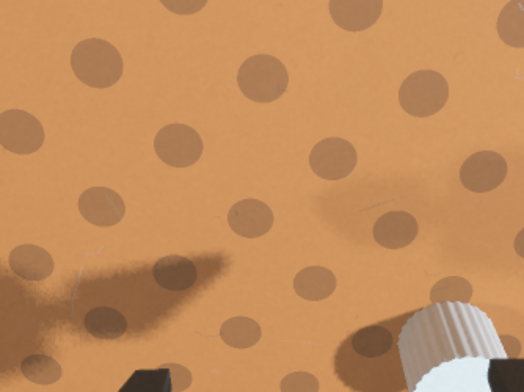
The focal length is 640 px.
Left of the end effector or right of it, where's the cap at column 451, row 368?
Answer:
Right.
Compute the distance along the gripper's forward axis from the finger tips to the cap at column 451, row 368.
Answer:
About 1.9 inches.
